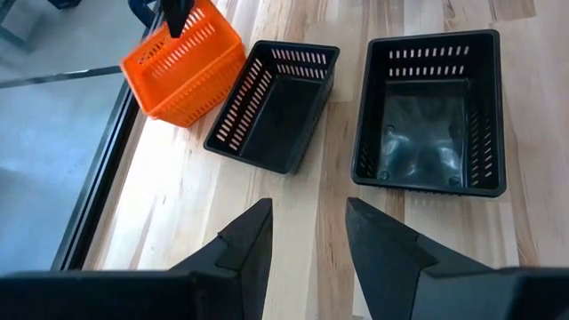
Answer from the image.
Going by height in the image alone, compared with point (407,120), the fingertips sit lower.
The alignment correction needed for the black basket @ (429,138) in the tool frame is 136 millimeters to the right and 22 millimeters down.
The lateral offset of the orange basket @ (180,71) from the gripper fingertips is 182 millimeters to the left.
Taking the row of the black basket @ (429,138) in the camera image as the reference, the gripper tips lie below it.
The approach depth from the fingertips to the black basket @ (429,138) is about 190 millimeters.
